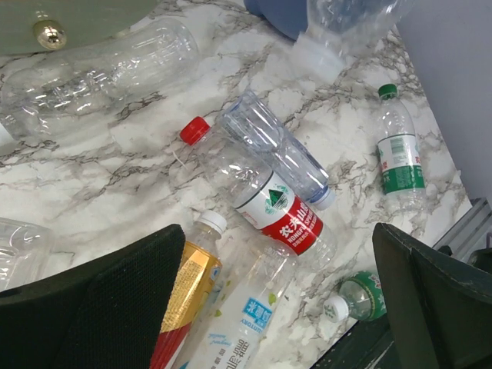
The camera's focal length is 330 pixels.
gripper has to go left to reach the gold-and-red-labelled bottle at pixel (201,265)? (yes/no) yes
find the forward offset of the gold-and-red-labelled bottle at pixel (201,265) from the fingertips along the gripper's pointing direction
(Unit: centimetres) That'd be 6.1cm.
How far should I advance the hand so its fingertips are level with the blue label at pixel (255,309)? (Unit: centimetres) Roughly 3.8cm.
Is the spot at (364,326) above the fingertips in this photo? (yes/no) No.
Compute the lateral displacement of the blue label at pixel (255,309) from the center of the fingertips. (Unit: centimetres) It's 3.0cm to the left.
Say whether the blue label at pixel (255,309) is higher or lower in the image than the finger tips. The blue label at pixel (255,309) is lower in the image.
